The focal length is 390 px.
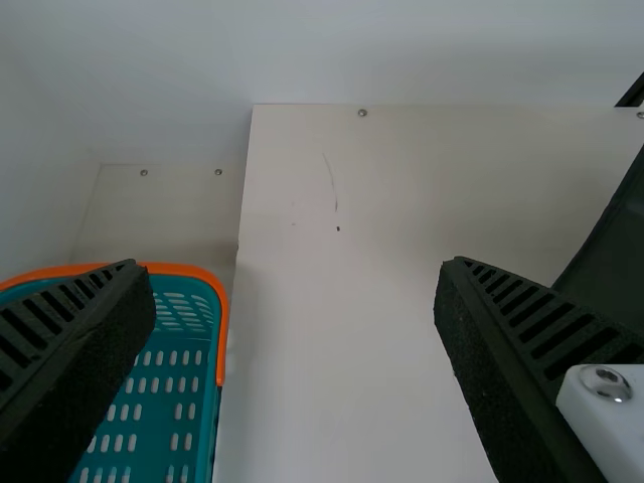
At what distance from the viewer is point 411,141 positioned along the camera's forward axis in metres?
0.564

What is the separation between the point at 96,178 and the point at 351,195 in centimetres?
49.2

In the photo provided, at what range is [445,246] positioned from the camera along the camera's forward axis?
485mm

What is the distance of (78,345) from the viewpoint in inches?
3.10

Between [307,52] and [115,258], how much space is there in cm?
43.7

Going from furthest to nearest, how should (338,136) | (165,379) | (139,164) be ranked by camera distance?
(139,164), (338,136), (165,379)

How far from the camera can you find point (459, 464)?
14.66 inches

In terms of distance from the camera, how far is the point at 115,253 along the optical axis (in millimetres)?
638

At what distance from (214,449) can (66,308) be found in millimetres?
321

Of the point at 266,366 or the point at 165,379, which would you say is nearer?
the point at 266,366

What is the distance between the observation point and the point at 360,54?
0.527m

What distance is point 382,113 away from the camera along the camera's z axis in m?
0.591

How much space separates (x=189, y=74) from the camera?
55.5cm

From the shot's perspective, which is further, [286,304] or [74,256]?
[74,256]

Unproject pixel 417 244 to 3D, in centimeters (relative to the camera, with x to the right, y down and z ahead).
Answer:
(11.8, 1.1, 48.6)

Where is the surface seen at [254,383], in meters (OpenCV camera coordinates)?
(-0.070, 0.154, 0.405)

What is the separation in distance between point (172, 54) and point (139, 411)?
0.460 meters

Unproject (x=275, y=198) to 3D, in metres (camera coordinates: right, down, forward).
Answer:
(-0.061, -0.048, 0.515)

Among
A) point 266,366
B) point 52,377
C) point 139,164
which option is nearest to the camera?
point 52,377

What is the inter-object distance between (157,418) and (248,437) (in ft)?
0.504

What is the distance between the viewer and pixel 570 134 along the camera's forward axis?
578 mm

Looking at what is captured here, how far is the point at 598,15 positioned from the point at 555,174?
199mm

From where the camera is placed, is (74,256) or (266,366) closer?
(266,366)
